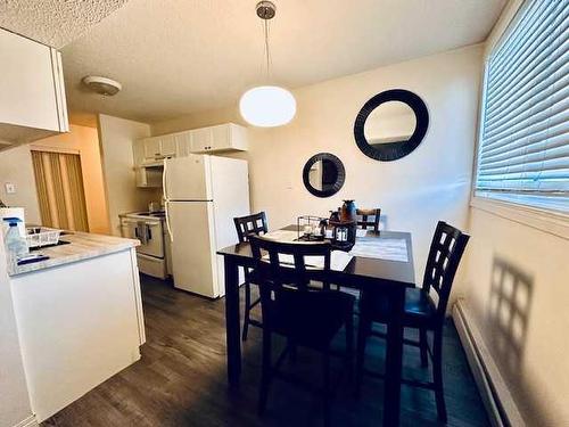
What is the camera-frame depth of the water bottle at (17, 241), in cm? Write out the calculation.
Opposite edges: (10, 217), (18, 264)
Real size parallel to the image plane ≈ 26.7 cm
Size in pixels = √((18 - 10)² + (264 - 217)²) = 48 px
Focal length ≈ 250 px
Depth = focal length × real size / size in pixels = 250 × 26.7 / 48 = 139.1 cm
